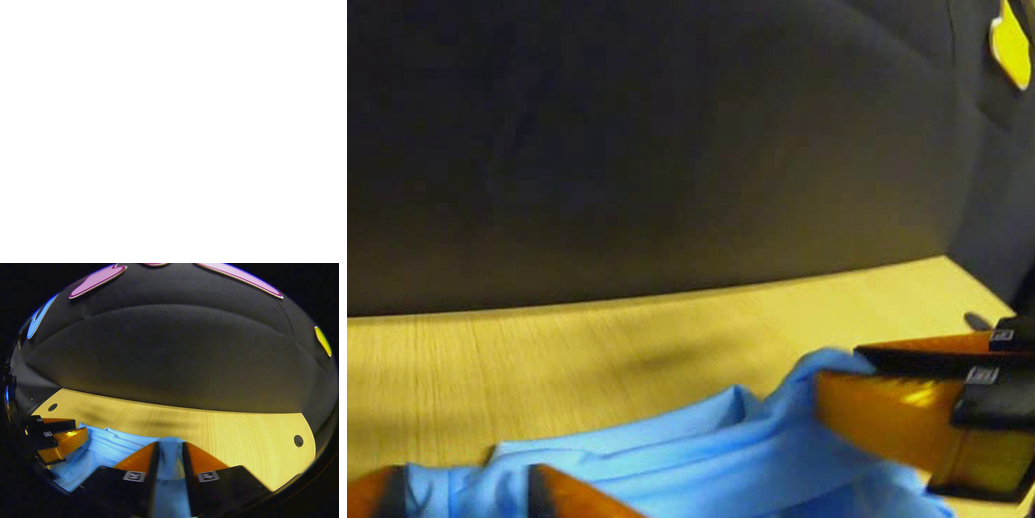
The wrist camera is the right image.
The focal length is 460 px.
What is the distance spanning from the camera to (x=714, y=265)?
31.1 cm

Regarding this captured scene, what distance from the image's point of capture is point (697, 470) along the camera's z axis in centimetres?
18.6

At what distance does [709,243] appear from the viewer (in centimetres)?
28.5

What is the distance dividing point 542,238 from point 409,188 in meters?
0.074

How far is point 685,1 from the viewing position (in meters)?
0.148

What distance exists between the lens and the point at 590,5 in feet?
0.435

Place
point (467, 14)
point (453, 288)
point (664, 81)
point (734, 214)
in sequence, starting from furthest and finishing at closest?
point (734, 214)
point (453, 288)
point (664, 81)
point (467, 14)

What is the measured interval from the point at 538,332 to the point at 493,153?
0.133m

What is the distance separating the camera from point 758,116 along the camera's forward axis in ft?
0.712

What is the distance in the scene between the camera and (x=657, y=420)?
222mm

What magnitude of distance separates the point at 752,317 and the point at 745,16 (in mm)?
224

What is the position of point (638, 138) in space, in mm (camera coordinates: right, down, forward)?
(-20, -58, 190)

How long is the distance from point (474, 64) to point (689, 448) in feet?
0.663

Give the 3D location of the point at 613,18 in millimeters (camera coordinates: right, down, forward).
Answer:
(-17, -95, 140)

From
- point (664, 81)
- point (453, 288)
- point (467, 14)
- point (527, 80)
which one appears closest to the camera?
point (467, 14)

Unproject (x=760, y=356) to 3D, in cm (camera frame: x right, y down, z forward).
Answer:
(5.0, 7.0, 29.6)

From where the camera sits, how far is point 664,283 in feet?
0.994

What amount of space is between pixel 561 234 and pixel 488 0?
0.133 metres

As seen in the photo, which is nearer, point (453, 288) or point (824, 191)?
point (453, 288)

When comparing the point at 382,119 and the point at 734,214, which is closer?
the point at 382,119

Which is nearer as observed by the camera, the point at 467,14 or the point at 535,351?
the point at 467,14

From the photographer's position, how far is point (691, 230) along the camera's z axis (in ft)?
0.868

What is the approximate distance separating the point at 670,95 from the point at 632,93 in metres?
0.018
